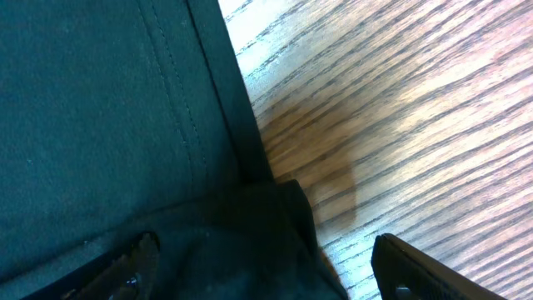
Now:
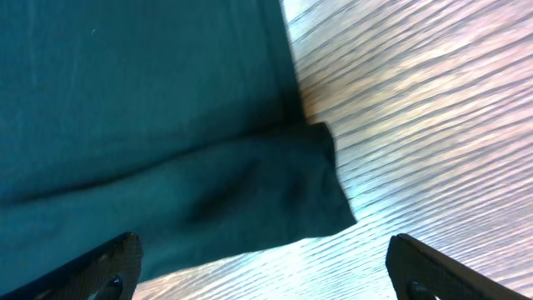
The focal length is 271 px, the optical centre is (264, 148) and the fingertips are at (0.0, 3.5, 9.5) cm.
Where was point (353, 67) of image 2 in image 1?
[333, 105]
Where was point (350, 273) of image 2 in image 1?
out of view
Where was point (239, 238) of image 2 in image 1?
out of view
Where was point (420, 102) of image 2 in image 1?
[431, 147]
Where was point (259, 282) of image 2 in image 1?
out of view
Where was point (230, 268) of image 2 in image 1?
out of view
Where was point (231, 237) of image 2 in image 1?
out of view
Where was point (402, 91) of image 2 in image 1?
[405, 133]
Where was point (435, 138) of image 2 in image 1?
[460, 195]
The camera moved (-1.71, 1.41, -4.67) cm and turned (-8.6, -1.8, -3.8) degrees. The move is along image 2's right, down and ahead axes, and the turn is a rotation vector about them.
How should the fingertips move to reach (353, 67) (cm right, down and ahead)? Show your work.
In image 1: (333, 105)
Lens distortion: small
Corrected for the turn = (333, 105) rotated by (8.6, 1.8, 3.8) degrees = (349, 67)
Parallax in x = 349 - 353 = -4 px, too small to triangulate
Depth ≈ 14.7 cm
Right of the camera = (x - centre x) * depth / focal length = (353 - 264) * 14.7 / 271 = 4.8 cm
Down from the camera = (y - centre y) * depth / focal length = (67 - 148) * 14.7 / 271 = -4.4 cm
Offset = (right, down, depth) - fingertips = (4.8, -4.4, 14.7) - (0.0, 3.5, 9.5) = (4.8, -7.9, 5.2) cm
Is that point where the fingertips would close? no
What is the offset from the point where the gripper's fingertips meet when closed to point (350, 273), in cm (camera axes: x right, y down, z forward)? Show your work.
In image 1: out of view, so can't triangulate
Depth ≈ 19.1 cm
Right of the camera = (x - centre x) * depth / focal length = (350 - 264) * 19.1 / 271 = 6.1 cm
Down from the camera = (y - centre y) * depth / focal length = (273 - 148) * 19.1 / 271 = 8.8 cm
Offset = (right, down, depth) - fingertips = (6.1, 8.8, 19.1) - (0.0, 3.5, 9.5) = (6.1, 5.3, 9.6) cm
Is that point where the fingertips would close? no
